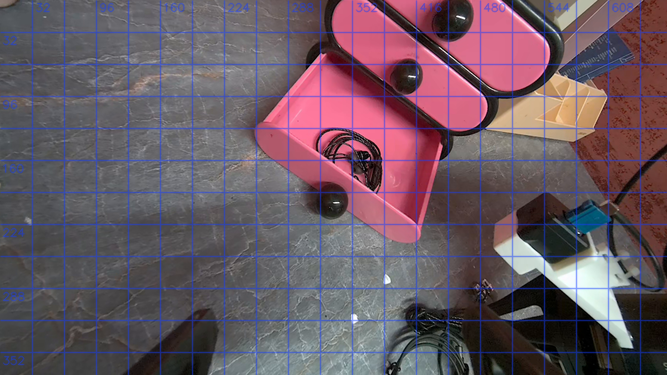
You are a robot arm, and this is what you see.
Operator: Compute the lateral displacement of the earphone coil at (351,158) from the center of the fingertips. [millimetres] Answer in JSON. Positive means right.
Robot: {"right_mm": 12}
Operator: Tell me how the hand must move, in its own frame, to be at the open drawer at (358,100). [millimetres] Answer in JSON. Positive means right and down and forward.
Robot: {"right_mm": 22, "down_mm": -13, "forward_mm": 267}
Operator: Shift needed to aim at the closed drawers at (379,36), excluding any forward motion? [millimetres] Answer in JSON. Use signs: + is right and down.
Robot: {"right_mm": 37, "down_mm": -83}
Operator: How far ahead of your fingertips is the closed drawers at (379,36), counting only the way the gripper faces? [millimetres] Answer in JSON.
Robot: {"result_mm": 216}
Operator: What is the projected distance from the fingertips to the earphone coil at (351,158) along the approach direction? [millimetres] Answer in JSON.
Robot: {"result_mm": 196}
